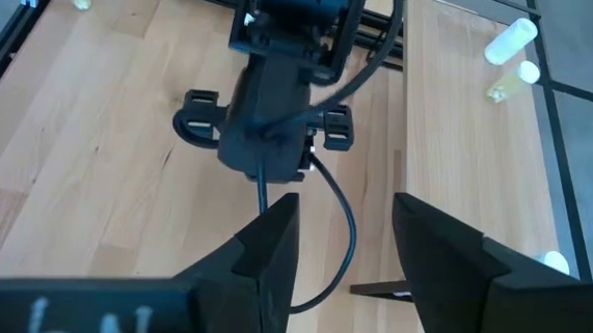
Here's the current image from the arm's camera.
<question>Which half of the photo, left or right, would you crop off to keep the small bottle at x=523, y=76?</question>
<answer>left</answer>
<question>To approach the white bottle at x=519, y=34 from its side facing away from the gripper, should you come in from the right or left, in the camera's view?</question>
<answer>right</answer>
